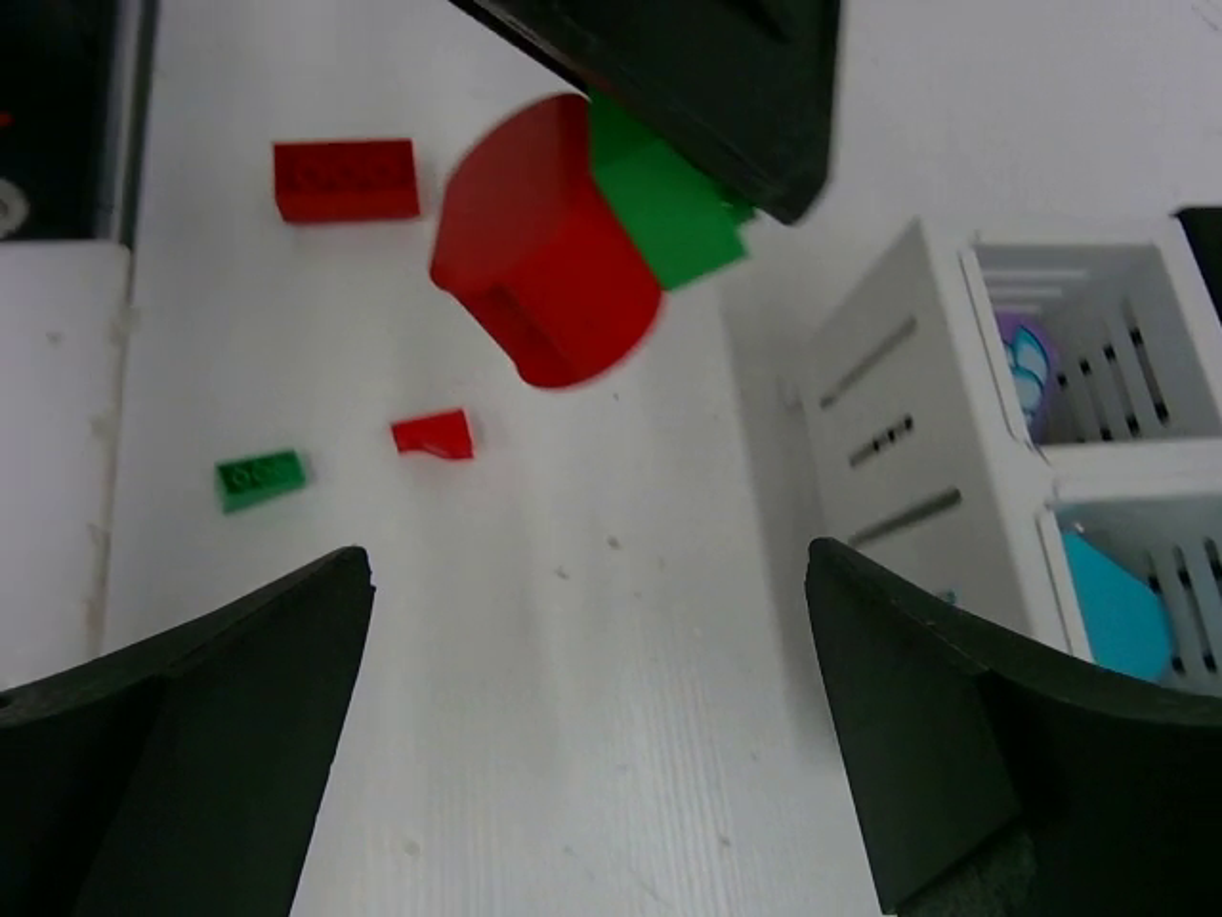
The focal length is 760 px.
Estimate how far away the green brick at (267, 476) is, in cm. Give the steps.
Physical size ≈ 3.3 cm
Endpoints: (219, 489), (302, 468)
Size in the image = √((302 - 219)² + (489 - 468)²) = 86 px
Depth = focal length · physical size / size in the image = 760 · 3.3 / 86 = 29.2 cm
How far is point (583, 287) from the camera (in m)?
0.140
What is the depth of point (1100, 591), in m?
0.261
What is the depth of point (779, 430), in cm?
36.2
